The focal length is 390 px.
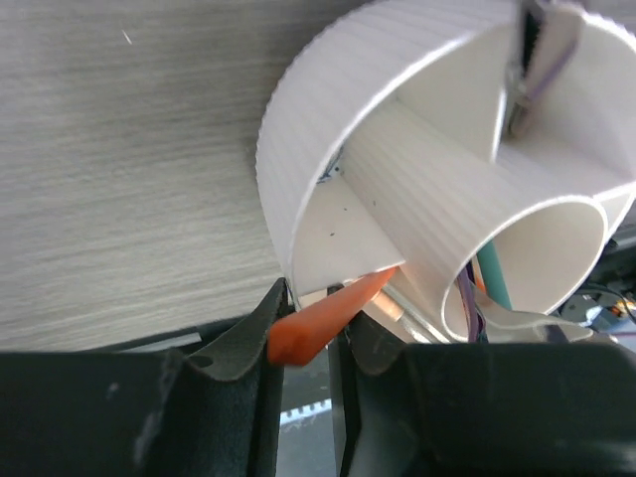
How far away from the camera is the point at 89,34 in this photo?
15.1cm

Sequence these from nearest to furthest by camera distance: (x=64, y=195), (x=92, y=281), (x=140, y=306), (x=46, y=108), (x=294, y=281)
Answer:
(x=294, y=281)
(x=46, y=108)
(x=64, y=195)
(x=92, y=281)
(x=140, y=306)

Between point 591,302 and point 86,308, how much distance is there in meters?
0.448

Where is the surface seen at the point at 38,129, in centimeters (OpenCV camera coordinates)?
(-12.0, -4.8, 16.5)

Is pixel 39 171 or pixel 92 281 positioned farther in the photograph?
pixel 92 281

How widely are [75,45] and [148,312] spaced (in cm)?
15.2

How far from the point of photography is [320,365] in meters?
0.325

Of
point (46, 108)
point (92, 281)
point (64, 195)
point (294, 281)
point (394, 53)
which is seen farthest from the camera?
point (92, 281)

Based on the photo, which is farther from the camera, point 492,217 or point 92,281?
point 92,281

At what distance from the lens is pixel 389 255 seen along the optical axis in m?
0.151

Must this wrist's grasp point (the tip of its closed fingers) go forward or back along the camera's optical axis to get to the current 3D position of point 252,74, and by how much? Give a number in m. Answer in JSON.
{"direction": "forward", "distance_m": 0.029}

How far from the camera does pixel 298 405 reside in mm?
352

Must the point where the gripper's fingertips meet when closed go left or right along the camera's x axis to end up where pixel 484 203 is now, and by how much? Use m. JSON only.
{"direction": "right", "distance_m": 0.056}

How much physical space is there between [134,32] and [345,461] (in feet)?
0.557

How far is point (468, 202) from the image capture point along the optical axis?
4.98 inches

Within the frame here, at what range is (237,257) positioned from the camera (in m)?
0.237

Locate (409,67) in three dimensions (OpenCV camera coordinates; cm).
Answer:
(2.5, -4.8, 10.7)

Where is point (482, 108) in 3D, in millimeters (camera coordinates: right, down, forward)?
(54, -43, 128)

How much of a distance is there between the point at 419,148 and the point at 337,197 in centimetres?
4.4

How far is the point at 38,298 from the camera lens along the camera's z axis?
213 mm

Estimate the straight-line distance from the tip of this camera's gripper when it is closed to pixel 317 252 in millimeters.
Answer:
15

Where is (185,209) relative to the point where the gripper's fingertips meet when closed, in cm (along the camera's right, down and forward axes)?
(-6.8, -3.5, 5.9)

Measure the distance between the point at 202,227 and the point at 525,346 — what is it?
202mm

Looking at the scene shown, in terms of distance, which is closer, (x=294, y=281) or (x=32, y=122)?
(x=294, y=281)

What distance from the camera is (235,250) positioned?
0.234m

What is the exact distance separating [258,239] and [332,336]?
150 mm

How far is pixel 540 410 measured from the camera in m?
0.031
